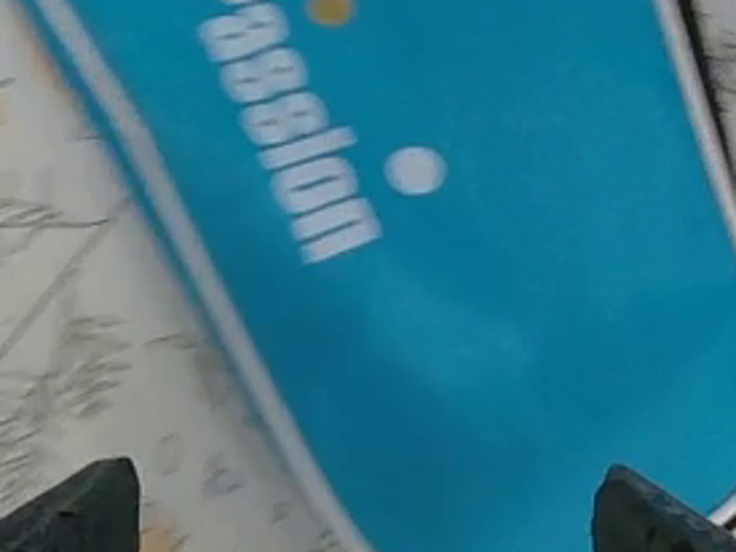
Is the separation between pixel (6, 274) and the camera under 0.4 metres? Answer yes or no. yes
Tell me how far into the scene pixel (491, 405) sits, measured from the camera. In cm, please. roughly 21.3 centimetres
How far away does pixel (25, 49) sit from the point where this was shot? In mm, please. roughly 238 millimetres
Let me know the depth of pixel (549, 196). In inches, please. roughly 8.6 inches
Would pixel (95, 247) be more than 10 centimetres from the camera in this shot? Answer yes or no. yes
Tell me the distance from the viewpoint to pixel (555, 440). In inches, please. roughly 8.4 inches
